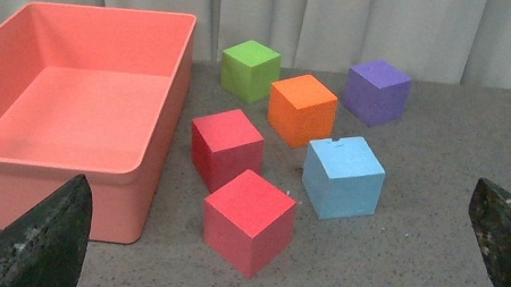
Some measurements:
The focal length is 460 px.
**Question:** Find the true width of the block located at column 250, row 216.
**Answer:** The block located at column 250, row 216: about 84 mm.

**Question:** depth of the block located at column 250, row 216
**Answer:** Roughly 390 mm.

